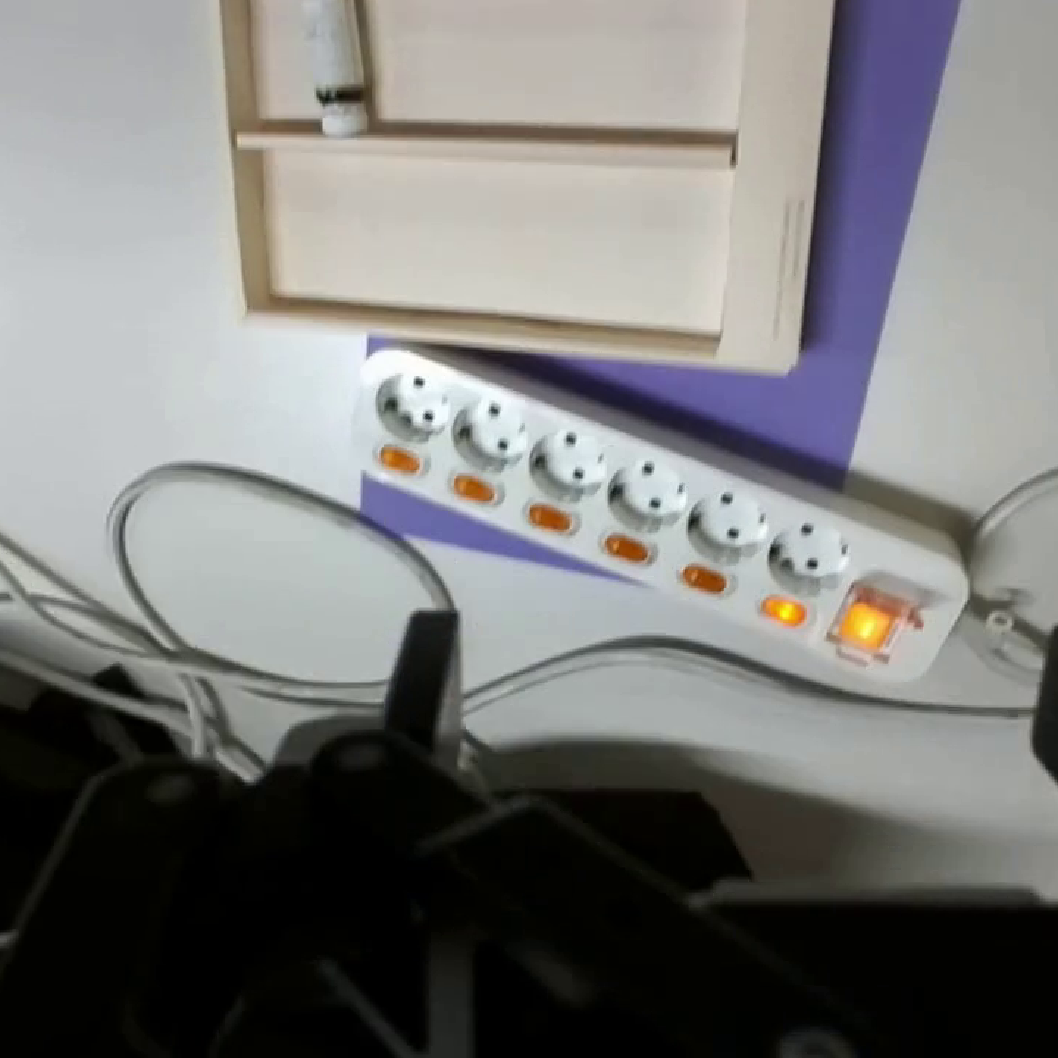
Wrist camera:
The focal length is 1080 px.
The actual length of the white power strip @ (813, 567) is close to 313 mm.
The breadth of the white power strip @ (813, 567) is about 77 mm.
